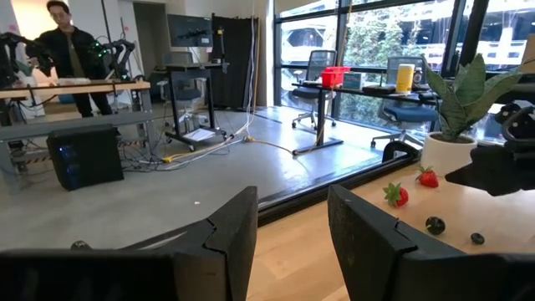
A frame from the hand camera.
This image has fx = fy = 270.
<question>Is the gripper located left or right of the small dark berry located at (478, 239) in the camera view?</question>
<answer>left</answer>
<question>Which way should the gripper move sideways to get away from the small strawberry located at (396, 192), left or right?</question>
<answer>left</answer>
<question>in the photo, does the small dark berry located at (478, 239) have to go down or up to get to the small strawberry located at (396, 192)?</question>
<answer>up</answer>
